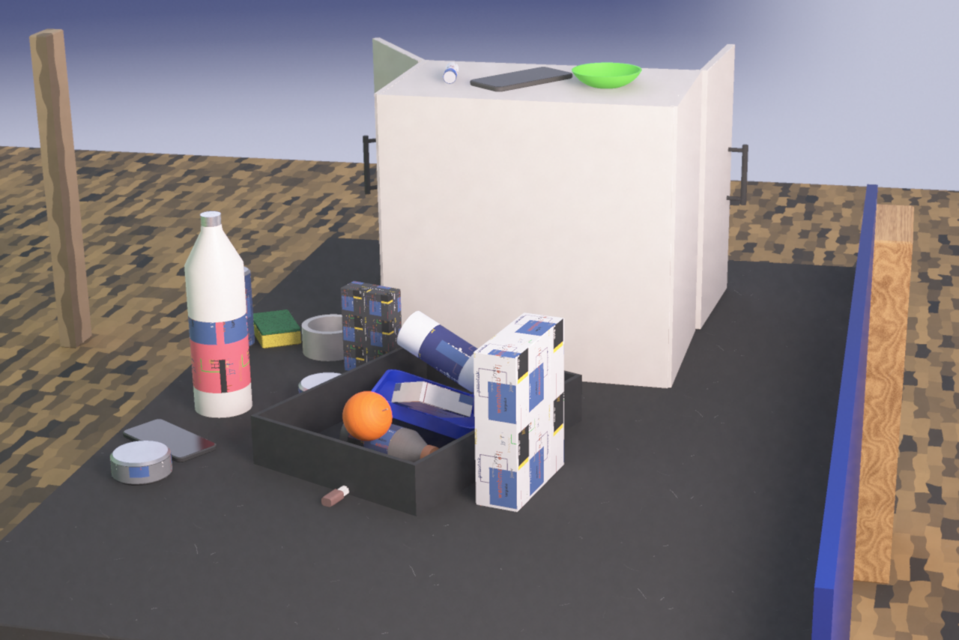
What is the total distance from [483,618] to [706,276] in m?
1.104

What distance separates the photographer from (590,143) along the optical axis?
2701 mm

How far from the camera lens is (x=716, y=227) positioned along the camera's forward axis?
3.101 metres

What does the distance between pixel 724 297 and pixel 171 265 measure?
3.329 m

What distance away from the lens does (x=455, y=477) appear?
2.438 metres

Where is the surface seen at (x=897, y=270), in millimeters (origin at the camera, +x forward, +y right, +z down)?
(3675, 867, -102)

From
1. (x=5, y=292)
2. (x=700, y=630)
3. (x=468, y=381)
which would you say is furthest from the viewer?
(x=5, y=292)

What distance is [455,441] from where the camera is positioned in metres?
2.428

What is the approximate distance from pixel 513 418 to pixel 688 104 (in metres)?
0.693

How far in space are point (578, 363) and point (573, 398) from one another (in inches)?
7.24

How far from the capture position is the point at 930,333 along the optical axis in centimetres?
541.7

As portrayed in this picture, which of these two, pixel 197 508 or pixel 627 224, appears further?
pixel 627 224

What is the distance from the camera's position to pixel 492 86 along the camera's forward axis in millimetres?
2771

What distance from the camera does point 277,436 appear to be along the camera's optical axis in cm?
250.5

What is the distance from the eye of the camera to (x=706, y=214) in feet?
9.860

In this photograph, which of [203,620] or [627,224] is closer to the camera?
[203,620]

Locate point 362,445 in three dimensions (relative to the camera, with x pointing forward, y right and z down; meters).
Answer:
(2.524, -0.167, 0.179)
